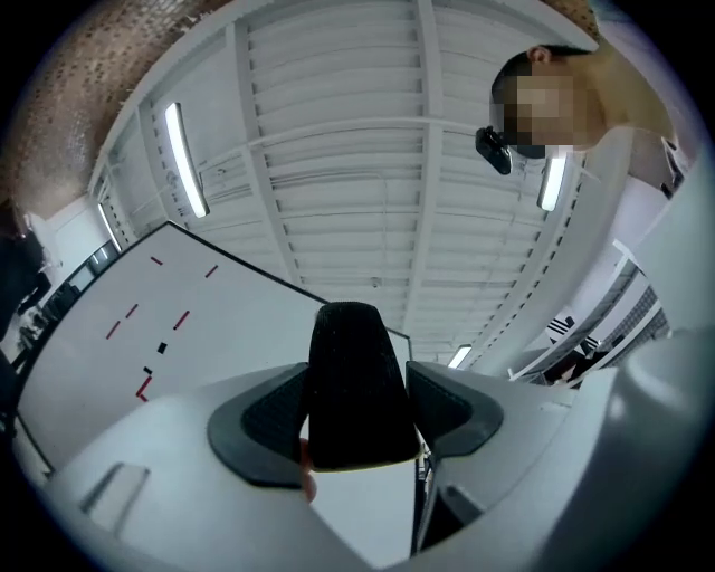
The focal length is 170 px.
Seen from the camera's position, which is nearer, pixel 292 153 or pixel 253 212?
pixel 292 153

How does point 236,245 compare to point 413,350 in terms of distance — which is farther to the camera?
point 413,350

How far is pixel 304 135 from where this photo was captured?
1.151m

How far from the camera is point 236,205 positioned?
1.618m

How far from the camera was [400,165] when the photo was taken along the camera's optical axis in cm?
125.7

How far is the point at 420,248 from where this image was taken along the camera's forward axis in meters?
1.555

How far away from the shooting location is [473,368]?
3572 millimetres

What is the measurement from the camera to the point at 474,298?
215.0cm

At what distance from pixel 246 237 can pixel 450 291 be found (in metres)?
2.781

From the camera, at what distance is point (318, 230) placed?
1.761 metres

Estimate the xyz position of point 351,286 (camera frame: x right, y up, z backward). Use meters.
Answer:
(-0.062, -0.036, -2.258)

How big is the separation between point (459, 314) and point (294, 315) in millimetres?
2642

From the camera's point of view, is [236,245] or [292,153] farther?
[236,245]

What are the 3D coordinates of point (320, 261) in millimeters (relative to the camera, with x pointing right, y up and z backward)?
(-442, 270, -2040)

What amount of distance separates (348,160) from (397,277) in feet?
4.608

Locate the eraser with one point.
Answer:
(354, 370)

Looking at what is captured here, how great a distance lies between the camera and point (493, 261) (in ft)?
5.667

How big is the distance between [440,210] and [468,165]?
490mm
